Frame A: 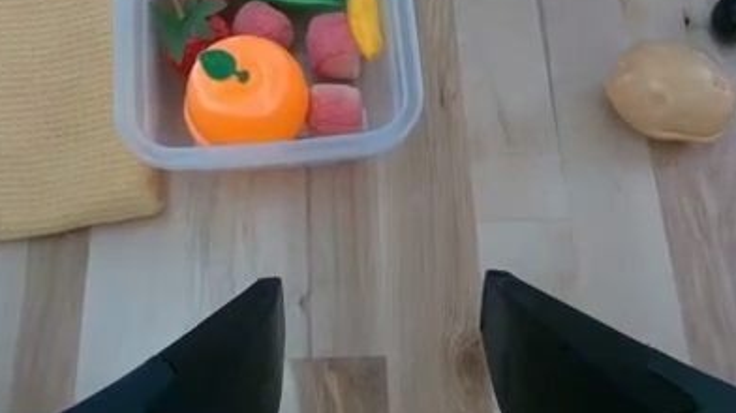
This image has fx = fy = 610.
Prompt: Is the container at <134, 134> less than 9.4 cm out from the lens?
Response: No

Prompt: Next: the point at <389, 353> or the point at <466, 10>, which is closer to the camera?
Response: point at <389, 353>

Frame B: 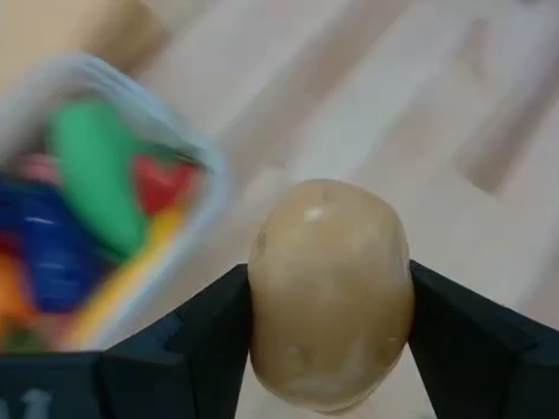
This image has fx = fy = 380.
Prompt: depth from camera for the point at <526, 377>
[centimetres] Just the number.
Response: 5.4

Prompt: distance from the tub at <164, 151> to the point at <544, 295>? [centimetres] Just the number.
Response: 25.1

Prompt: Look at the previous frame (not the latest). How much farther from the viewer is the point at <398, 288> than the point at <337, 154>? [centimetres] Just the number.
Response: 3.7

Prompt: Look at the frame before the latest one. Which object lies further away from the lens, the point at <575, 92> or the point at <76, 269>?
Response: point at <575, 92>

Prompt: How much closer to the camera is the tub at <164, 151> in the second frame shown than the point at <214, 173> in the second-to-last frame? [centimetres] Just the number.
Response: 8.5

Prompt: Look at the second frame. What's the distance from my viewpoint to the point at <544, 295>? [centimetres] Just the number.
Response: 24.0

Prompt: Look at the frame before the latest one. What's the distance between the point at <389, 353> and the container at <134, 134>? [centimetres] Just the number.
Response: 13.8

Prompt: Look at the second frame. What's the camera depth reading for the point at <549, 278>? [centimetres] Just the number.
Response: 24.3

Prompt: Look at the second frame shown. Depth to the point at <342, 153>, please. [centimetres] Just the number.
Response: 25.3

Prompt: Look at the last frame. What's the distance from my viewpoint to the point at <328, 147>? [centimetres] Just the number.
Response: 25.3

